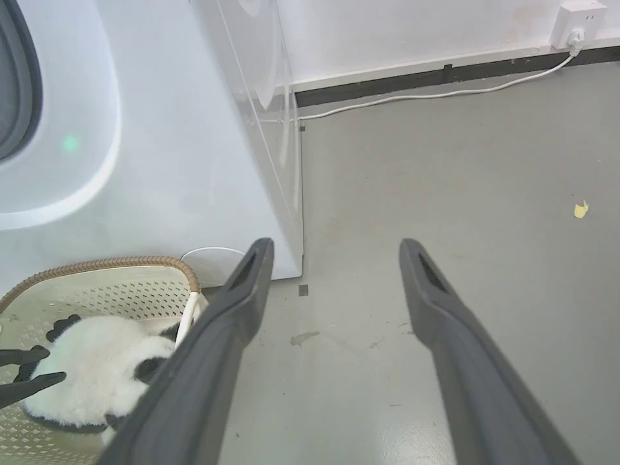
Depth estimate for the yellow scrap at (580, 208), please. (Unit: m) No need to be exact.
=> Around 0.53 meters.
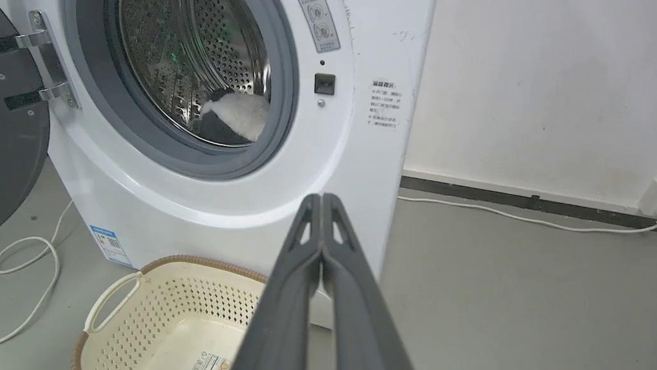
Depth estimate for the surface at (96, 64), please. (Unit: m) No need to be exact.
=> Around 0.43 meters.
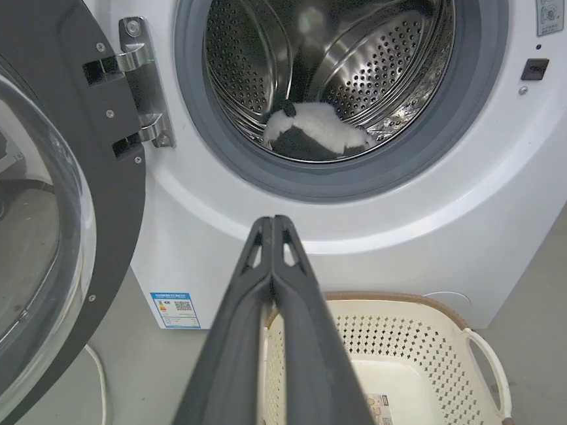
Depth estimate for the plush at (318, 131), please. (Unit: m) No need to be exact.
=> Around 0.52 meters.
